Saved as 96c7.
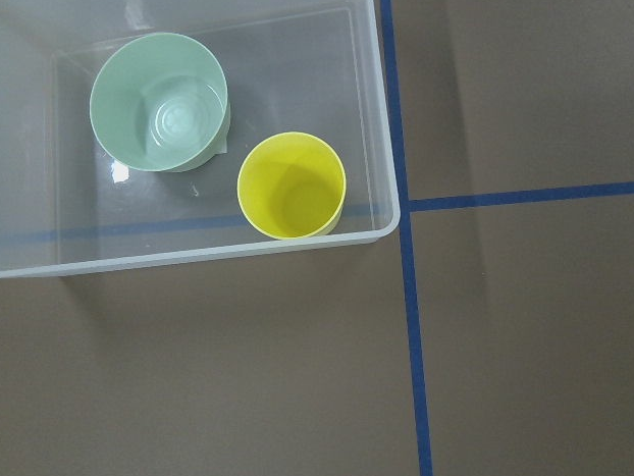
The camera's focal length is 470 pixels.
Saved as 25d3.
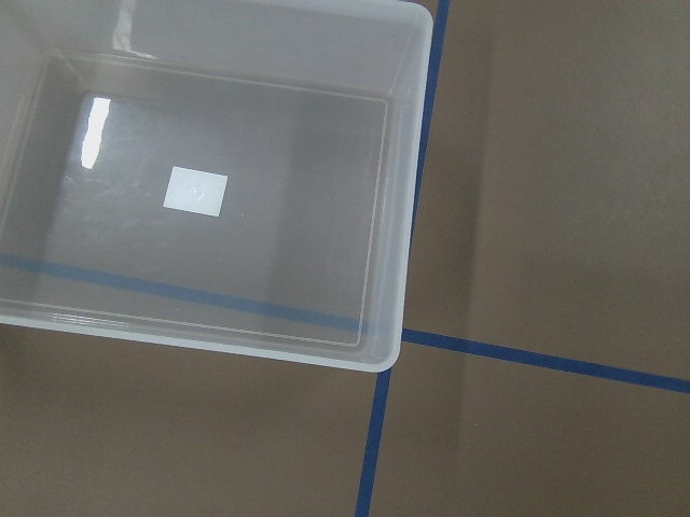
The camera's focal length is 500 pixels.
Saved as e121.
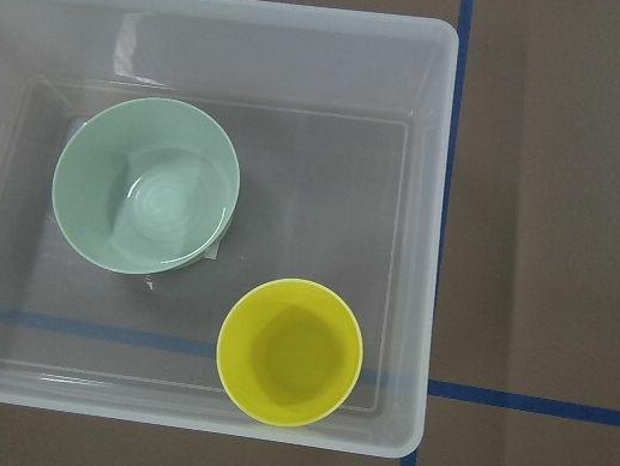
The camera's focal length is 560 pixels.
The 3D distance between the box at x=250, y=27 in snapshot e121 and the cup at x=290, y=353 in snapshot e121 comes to 20.9 centimetres.
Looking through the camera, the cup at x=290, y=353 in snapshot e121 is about 36.9 centimetres away.
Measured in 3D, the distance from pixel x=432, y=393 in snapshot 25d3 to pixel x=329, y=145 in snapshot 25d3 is 21.4 centimetres.
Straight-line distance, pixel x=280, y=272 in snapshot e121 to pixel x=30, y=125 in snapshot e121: 22.0 centimetres.
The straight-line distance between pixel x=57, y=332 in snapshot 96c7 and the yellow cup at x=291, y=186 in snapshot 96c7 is 24.8 centimetres.
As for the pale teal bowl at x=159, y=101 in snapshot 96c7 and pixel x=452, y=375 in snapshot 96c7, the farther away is the pale teal bowl at x=159, y=101 in snapshot 96c7.
